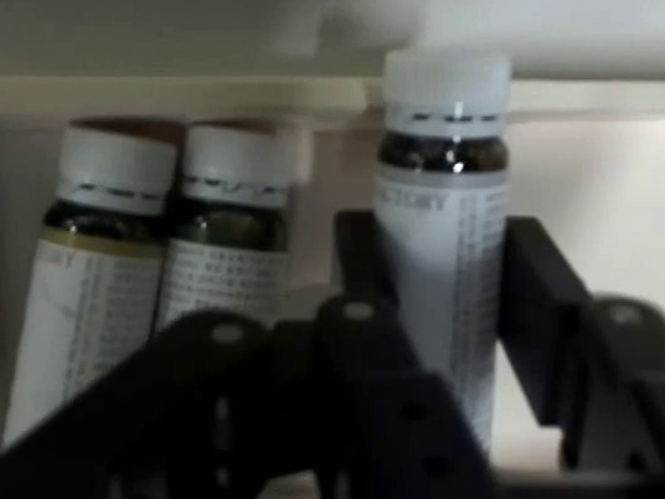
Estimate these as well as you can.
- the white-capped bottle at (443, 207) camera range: 6.0 inches
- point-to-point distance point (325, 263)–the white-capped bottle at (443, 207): 2.0 inches
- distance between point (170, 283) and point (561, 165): 3.7 inches
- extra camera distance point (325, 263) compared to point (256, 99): 1.2 inches
